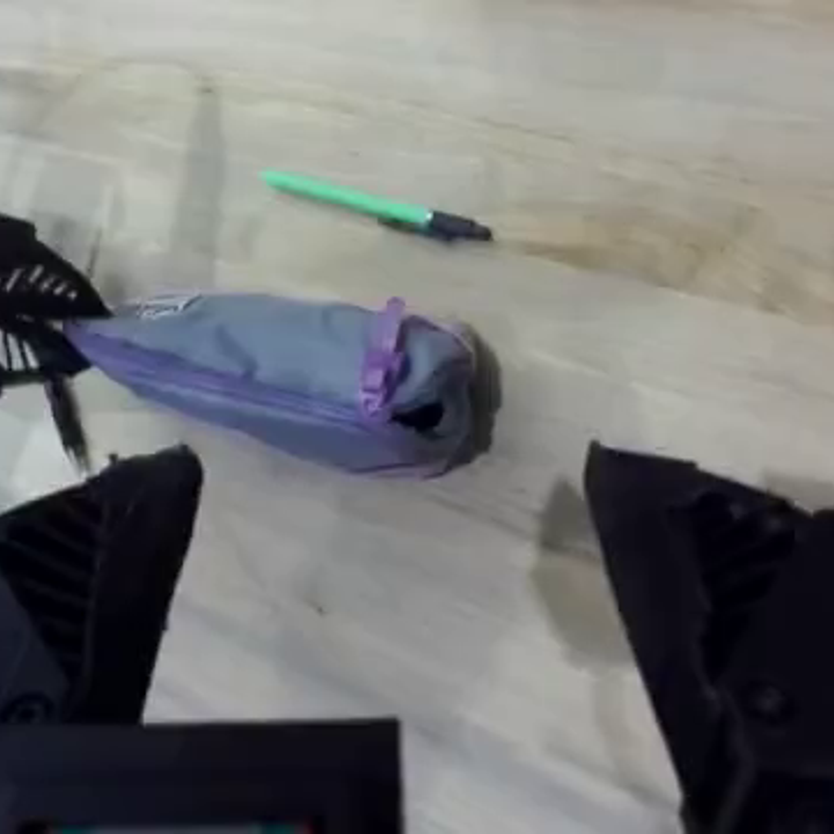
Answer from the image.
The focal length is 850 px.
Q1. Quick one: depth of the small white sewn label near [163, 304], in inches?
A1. About 17.7 in.

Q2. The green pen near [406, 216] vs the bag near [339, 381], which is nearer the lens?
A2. The bag.

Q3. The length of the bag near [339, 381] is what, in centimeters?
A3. About 17.1 cm.

